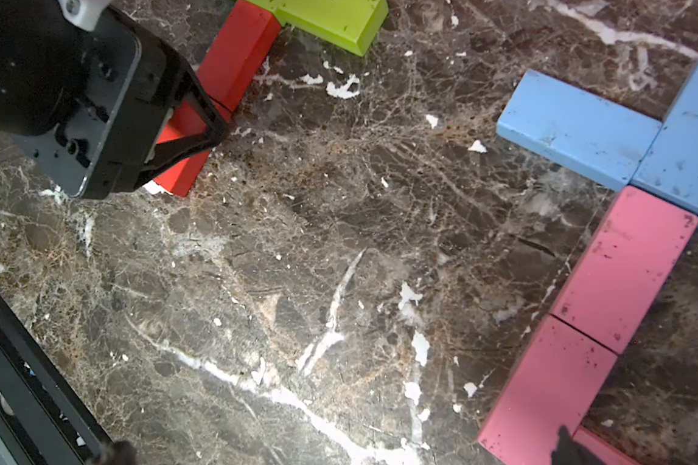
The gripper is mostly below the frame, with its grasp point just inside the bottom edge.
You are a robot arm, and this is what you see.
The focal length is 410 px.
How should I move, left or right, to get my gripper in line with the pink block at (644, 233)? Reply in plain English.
Hmm, right.

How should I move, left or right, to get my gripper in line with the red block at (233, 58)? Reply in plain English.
Hmm, left.

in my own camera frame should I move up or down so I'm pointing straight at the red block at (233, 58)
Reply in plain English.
Shift up.

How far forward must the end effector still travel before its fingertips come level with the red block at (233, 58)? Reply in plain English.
About 209 millimeters along the axis.

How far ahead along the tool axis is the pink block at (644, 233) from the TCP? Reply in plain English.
Roughly 88 millimeters.

